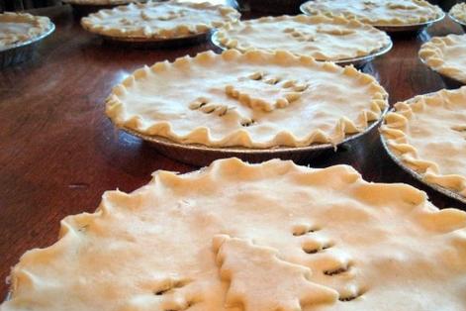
* **point (x=337, y=228)/point (x=260, y=155) closer to camera:** point (x=337, y=228)
* **the aluminum pie tin located at (x=246, y=154) camera distance:** 56 cm
* **the pastry top crust located at (x=246, y=101) range from camera:** 64 cm
* **the pastry top crust located at (x=246, y=101) to the aluminum pie tin located at (x=246, y=154) dist:** 9 cm
